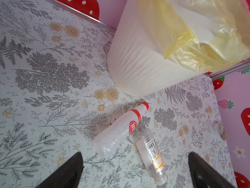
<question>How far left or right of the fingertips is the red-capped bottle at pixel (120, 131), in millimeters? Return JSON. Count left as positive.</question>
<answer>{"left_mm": 39}</answer>
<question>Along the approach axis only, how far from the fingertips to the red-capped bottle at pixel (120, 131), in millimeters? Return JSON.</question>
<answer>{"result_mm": 149}</answer>
